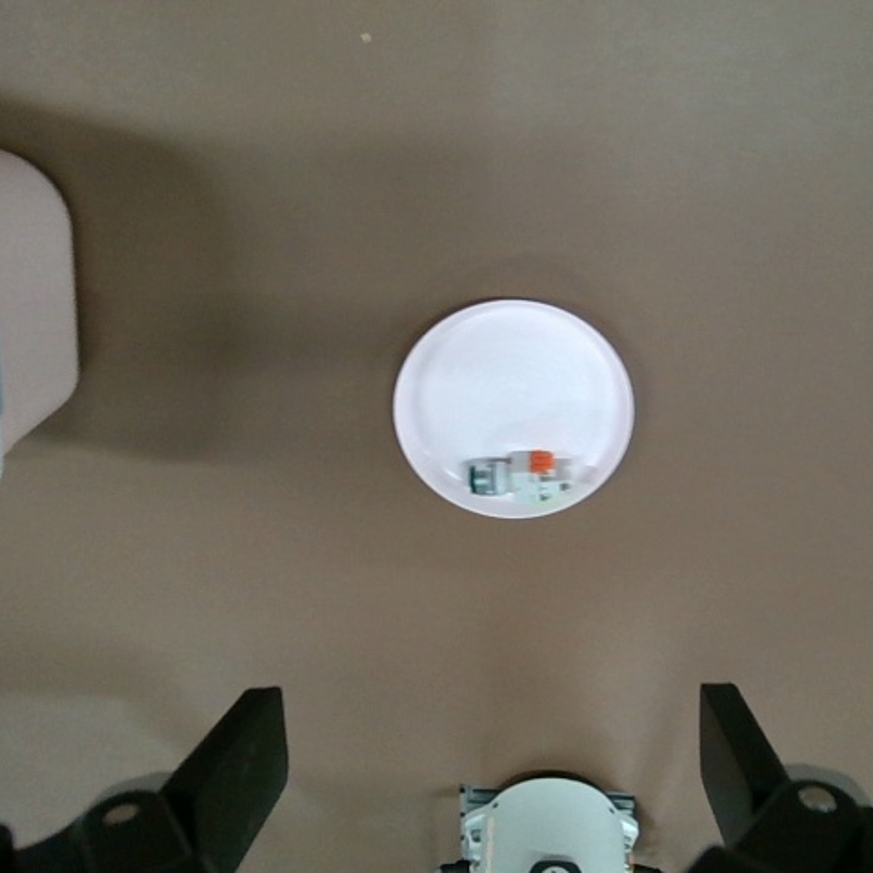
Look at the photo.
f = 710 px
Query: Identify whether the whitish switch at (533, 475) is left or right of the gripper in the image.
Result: right
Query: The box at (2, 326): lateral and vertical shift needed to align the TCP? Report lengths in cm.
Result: left: 30.7 cm, then up: 9.7 cm
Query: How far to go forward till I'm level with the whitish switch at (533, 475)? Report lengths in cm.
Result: 38.7 cm
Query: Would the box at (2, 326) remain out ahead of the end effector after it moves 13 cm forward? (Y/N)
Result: Y
